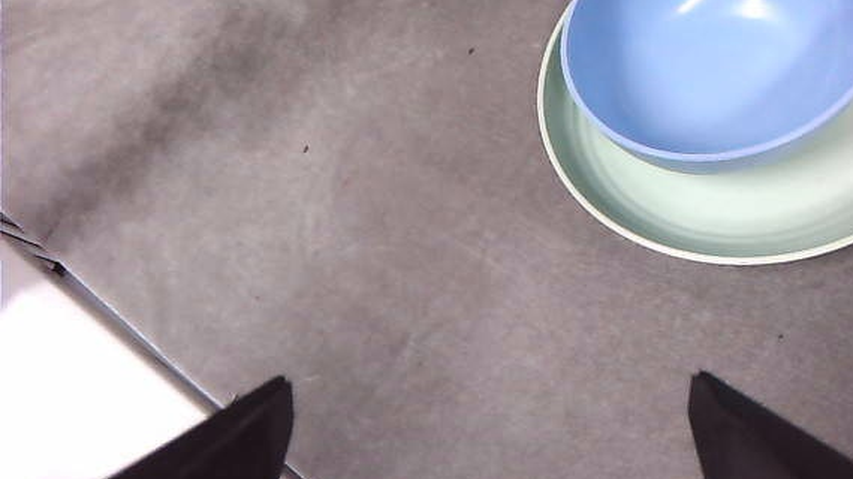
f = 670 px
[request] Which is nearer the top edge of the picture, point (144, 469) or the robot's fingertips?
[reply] The robot's fingertips
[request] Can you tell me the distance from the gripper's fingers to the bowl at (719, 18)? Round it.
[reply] Approximately 31 cm
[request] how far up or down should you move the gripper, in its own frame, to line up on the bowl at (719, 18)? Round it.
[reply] Up 5 cm
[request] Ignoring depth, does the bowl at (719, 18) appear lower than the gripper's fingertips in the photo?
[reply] No
